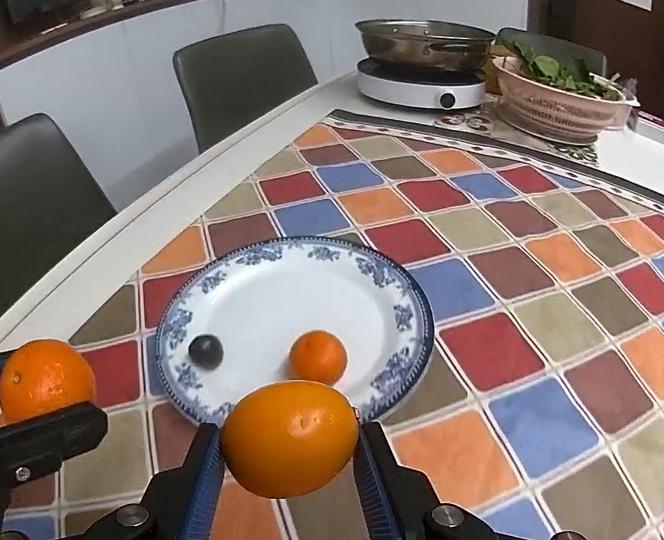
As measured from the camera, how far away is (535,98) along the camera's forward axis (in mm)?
583

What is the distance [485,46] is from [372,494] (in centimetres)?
76.4

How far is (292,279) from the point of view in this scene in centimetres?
37.8

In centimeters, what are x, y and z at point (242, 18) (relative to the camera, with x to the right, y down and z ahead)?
(-27.2, -85.1, 124.5)

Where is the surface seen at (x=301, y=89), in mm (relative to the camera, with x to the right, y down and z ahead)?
(-64, -437, 977)

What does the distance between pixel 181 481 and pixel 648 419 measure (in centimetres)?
33.9

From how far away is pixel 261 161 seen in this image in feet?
1.904

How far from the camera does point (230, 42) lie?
0.839m

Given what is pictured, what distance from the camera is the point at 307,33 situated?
158.3 cm

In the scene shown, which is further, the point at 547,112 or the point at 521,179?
the point at 547,112

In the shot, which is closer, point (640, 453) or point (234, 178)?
point (640, 453)

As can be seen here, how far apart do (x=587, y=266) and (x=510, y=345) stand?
160mm

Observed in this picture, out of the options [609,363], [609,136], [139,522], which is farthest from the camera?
[609,136]

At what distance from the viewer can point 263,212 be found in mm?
476

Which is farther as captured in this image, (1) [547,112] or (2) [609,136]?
(2) [609,136]

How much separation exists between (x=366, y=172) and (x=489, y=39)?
37.3cm

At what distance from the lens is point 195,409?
0.873 ft

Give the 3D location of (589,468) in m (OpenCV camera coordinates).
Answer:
(0.180, 0.126, 0.232)

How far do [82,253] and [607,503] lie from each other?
54.9cm

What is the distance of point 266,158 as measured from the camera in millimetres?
587

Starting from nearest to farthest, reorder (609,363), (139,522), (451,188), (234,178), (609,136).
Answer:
(139,522) < (609,363) < (451,188) < (234,178) < (609,136)

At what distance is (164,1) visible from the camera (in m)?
0.962

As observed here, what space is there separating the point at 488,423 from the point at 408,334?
0.291 ft
